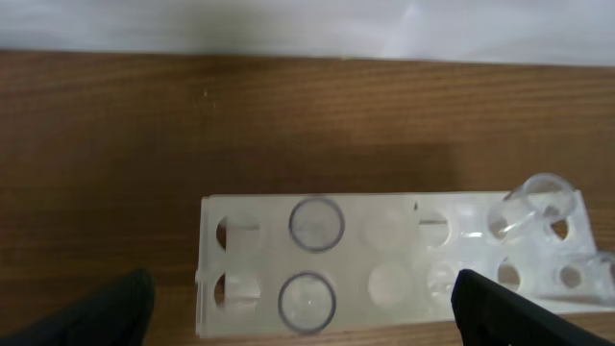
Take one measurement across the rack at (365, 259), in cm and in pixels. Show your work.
True span ~ 18.4 cm
Edges: (197, 269), (593, 242)
Apparent span = sqrt((593 - 197)**2 + (269 - 242)**2) = 397 px
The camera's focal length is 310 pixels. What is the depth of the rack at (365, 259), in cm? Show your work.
Depth = focal length * true span / apparent span = 310 * 18.4 / 397 = 14.4 cm
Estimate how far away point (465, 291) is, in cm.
8.7
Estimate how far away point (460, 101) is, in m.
0.270
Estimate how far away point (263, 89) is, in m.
0.253
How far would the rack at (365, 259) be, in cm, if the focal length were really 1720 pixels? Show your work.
Depth = focal length * true span / apparent span = 1720 * 18.4 / 397 = 79.7 cm
